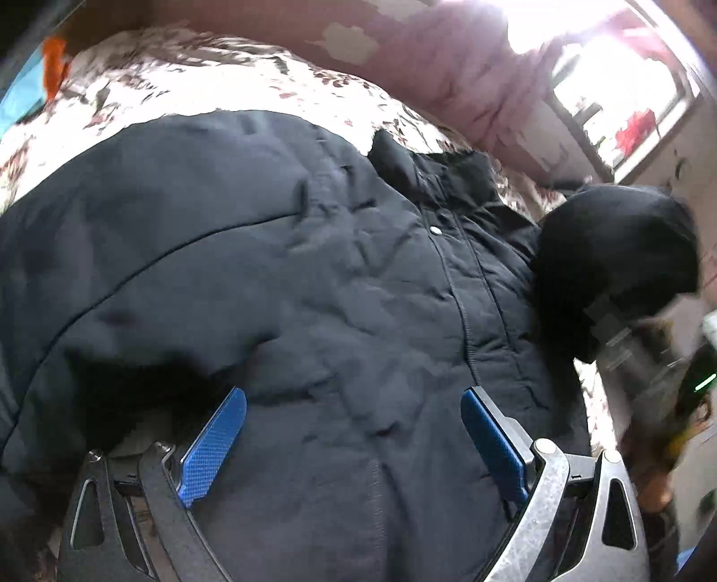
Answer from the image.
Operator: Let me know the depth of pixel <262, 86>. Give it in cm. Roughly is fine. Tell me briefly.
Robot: That's 29 centimetres.
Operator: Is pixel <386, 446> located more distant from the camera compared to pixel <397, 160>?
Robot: no
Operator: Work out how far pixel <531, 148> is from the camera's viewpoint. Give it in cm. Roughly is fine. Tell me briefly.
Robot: 91 centimetres from the camera.
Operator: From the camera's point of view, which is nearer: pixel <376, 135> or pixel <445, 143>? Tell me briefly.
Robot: Looks like pixel <376, 135>.
